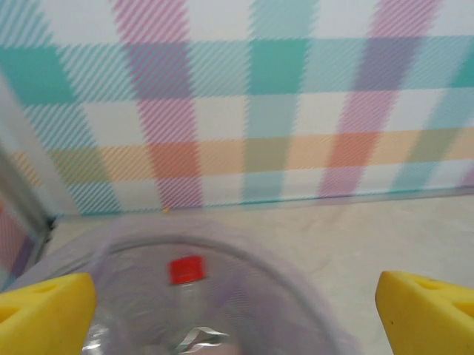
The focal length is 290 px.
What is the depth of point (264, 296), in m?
0.250
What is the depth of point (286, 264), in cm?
23.6
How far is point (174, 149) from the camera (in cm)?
53.1
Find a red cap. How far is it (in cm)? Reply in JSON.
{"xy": [187, 269], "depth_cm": 23.9}
